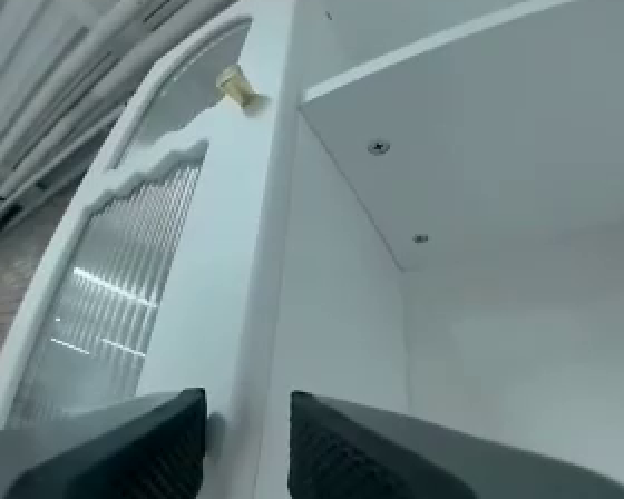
The real-world distance between pixel <270, 364> and the small brass knob at <232, 90> is approximately sixteen centimetres.
The camera sees the small brass knob at <232, 90> at a depth of nineteen centimetres.
The estimated depth of pixel <442, 74> from the camera is eighteen centimetres.
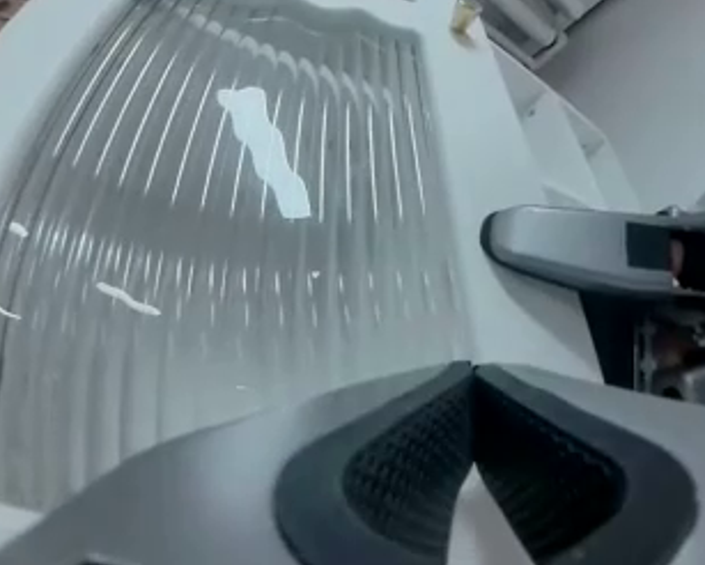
The real-world distance between pixel <577, 63> and pixel <651, 249> is approximately one hundred fifty-seven centimetres.
The camera sees pixel <531, 19> at a depth of ninety centimetres.
The estimated depth of pixel <651, 249> from the camera is ten centimetres.
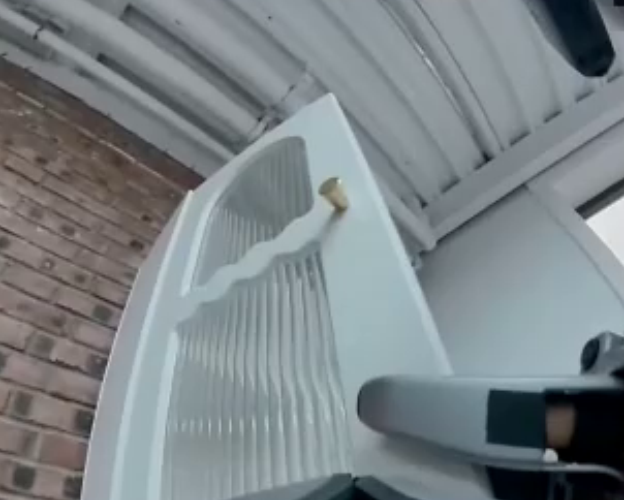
The real-world distance between pixel <195, 79> and pixel <556, 453> is approximately one hundred twenty-three centimetres.
The camera sees pixel <195, 79> at a depth of one hundred one centimetres.
The estimated depth of pixel <482, 414> from the camera is nine centimetres.
